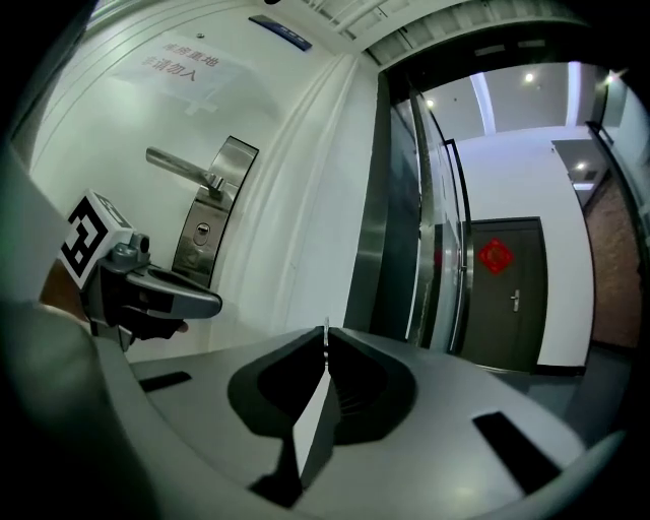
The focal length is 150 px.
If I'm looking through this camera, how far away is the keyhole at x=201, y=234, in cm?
20.8 cm.

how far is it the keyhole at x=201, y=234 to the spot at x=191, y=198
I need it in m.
0.069 m.

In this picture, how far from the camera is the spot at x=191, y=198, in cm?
20.2 cm.

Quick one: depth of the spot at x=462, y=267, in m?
0.799 m.

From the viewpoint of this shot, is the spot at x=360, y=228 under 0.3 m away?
No.

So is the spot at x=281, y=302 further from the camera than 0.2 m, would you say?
Yes.

